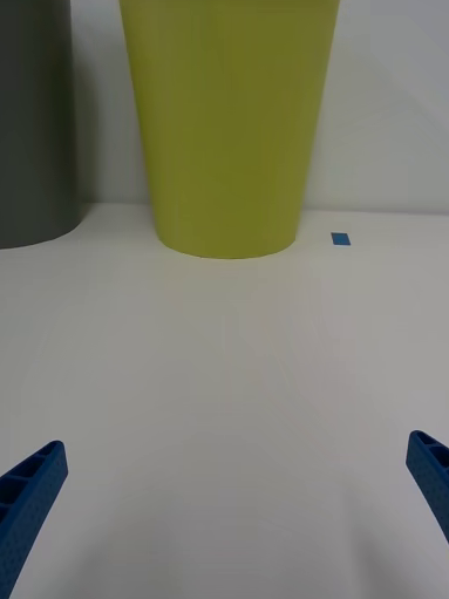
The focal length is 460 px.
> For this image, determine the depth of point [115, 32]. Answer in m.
It's about 0.525 m away.
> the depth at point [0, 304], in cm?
Around 37.6 cm.
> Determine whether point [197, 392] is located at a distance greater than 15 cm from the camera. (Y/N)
Y
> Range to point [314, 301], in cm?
38.5 cm from the camera.
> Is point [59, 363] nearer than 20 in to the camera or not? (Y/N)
Y
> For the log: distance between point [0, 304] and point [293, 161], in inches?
I'd say 11.3 in.
